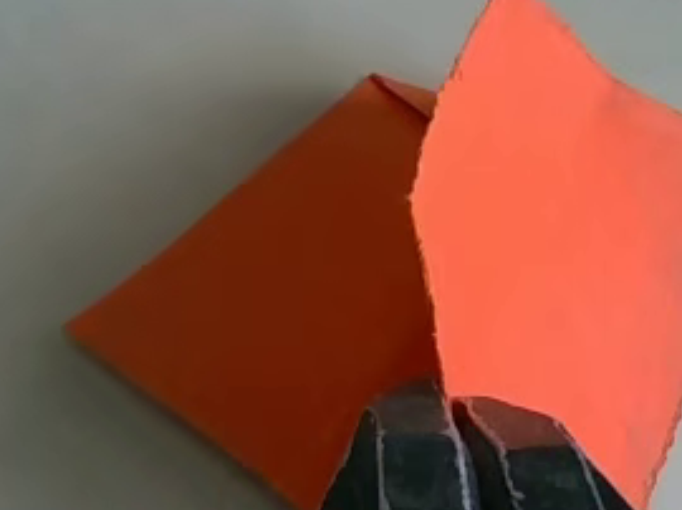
Under 8.8 centimetres from the camera, the spot at (x=668, y=291)? True or false?
Answer:
False
Find which of the spot at (x=122, y=243) and the spot at (x=597, y=92) lies farther from the camera.
Answer:
The spot at (x=597, y=92)
Give the 3D distance separating the spot at (x=13, y=69) and the spot at (x=23, y=99). Report lengths in centimeters.
Answer:
0.5 centimetres
What is the distance between the camera and the spot at (x=13, y=69) in centimeters?
Answer:
13.1 centimetres
Estimate, in the real 3D scene, the distance from the spot at (x=668, y=291) to the spot at (x=89, y=59). Report lengths in centimeters.
Answer:
9.6 centimetres
Estimate depth: the spot at (x=23, y=99). Report lengths in centimeters.
Answer:
12.9 centimetres
